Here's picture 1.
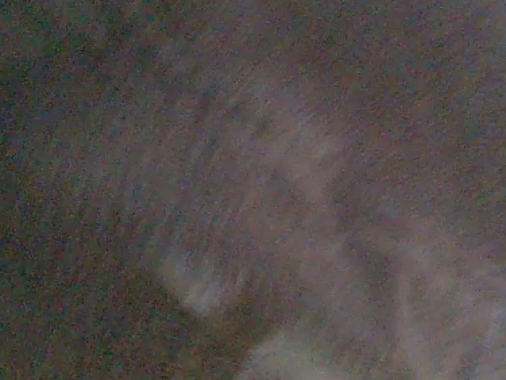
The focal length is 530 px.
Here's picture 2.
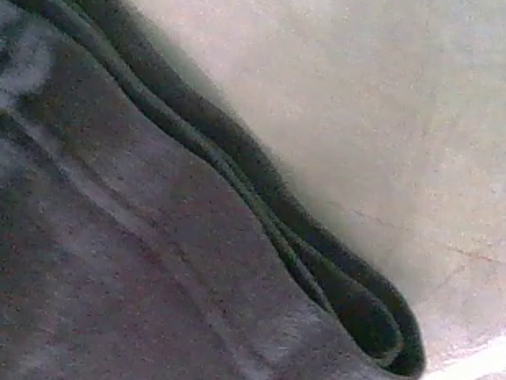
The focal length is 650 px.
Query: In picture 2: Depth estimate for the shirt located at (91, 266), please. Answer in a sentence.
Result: The camera sees the shirt located at (91, 266) at a depth of 13.1cm.
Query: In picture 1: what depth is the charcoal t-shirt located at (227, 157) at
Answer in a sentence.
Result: The range from the camera to the charcoal t-shirt located at (227, 157) is 7.5cm.
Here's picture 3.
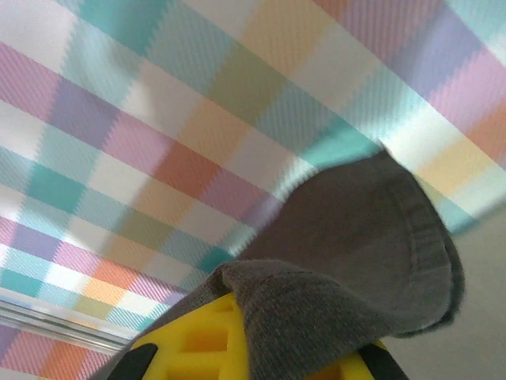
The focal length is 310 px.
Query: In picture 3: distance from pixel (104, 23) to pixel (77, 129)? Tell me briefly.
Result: Straight-line distance, pixel (104, 23) to pixel (77, 129): 16.9cm.
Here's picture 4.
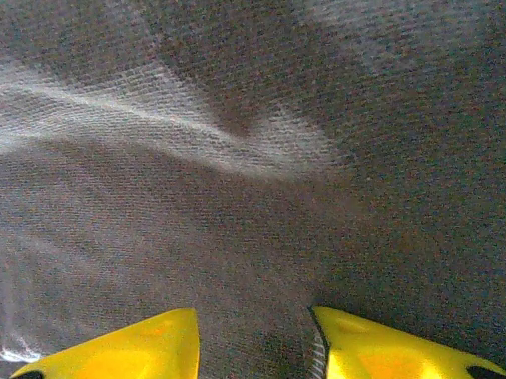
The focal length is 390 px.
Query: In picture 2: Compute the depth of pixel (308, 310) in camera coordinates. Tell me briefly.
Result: Pixel (308, 310) lies at roughly 11.4cm from the camera.
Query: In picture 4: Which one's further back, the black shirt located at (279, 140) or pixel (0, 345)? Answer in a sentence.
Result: Between pixel (0, 345) and the black shirt located at (279, 140), the one that lies farther from the camera is pixel (0, 345).
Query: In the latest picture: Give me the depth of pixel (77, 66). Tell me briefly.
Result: The depth of pixel (77, 66) is 6.2cm.
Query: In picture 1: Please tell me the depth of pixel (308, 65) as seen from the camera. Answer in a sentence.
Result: From where the picture was taken, pixel (308, 65) is about 7.7cm away.
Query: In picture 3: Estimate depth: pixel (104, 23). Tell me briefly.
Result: The range from the camera to pixel (104, 23) is 38.4cm.
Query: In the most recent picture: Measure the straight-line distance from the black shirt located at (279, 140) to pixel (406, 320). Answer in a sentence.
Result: A straight line from the black shirt located at (279, 140) to pixel (406, 320) would be 4.9cm long.
